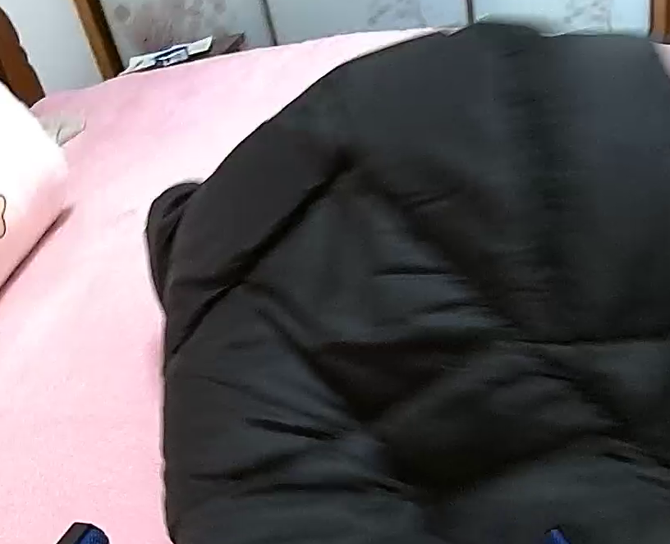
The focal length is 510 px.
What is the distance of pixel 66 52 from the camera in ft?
5.599

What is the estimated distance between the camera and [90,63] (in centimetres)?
185.8

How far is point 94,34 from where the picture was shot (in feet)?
5.841

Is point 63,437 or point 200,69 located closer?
point 63,437

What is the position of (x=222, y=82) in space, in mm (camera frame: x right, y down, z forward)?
(-217, -388, 951)

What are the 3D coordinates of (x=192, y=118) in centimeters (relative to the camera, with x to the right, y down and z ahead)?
(-22.8, -26.1, 78.9)

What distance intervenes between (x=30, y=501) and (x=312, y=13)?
5.999 ft

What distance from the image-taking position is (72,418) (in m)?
0.306

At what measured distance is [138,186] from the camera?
602mm

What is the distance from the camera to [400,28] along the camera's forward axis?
1.705 meters

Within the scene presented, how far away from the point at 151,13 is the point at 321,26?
0.671m

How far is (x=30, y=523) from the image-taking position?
0.241 metres

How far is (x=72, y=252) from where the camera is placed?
498 millimetres

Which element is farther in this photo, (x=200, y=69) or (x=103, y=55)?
(x=103, y=55)

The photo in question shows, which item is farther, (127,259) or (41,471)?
(127,259)

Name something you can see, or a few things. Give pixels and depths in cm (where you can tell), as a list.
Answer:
- jacket (520, 354)
- bed (57, 418): 30.7 cm

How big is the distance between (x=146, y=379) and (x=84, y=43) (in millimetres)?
2047

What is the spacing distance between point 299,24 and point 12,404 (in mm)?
1752
